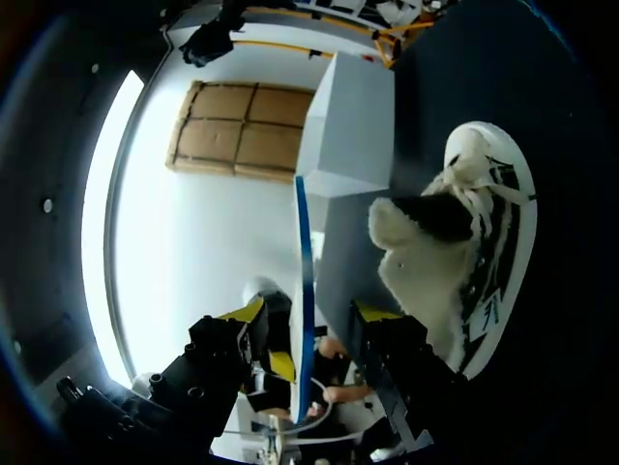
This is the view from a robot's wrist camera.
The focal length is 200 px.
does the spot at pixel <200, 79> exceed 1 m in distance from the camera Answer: yep
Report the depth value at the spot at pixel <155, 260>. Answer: 1.34 m
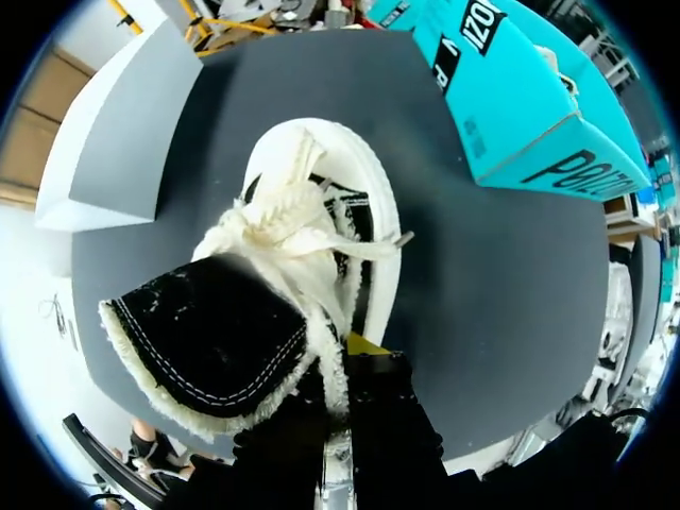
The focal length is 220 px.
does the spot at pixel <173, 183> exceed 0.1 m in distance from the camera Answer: yep
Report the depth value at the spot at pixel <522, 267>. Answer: 0.20 m
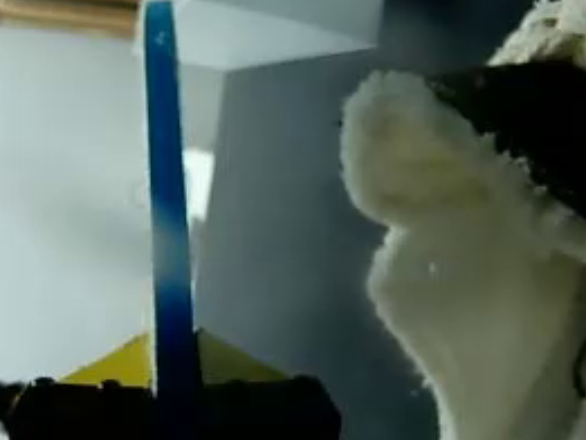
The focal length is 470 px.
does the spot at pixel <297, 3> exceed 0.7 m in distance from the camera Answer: nope
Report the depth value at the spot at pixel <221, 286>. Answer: 0.61 m
